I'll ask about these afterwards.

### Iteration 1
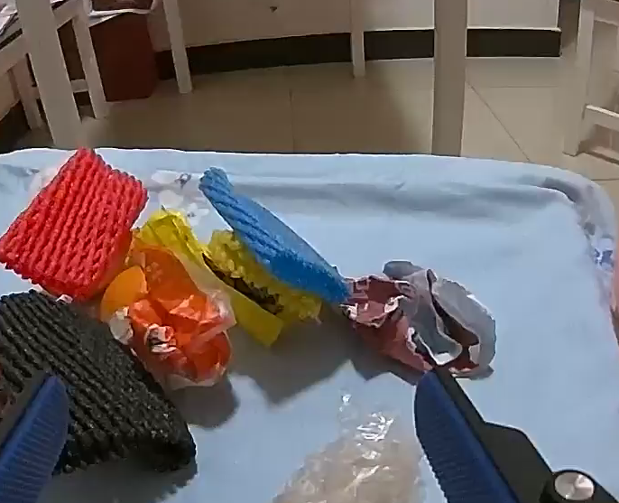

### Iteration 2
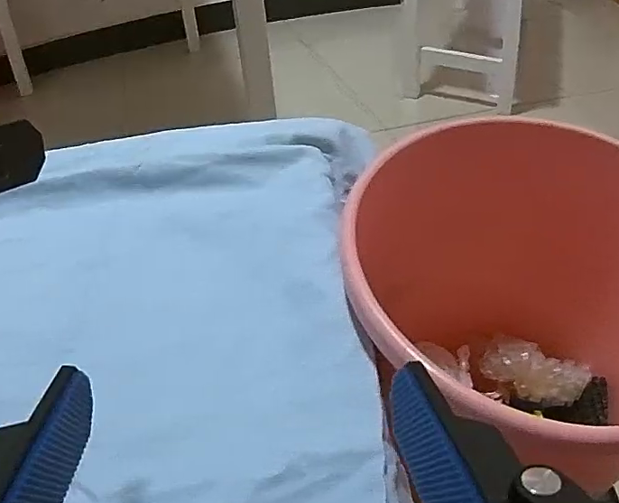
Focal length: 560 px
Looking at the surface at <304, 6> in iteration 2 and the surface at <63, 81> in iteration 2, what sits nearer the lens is the surface at <63, 81> in iteration 2.
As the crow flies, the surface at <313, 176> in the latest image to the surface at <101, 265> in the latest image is 0.14 meters.
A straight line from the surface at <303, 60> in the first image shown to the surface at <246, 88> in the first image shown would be 0.26 meters long.
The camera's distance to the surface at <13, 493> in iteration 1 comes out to 0.08 meters.
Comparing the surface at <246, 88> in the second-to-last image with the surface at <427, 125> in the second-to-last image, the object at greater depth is the surface at <246, 88> in the second-to-last image.
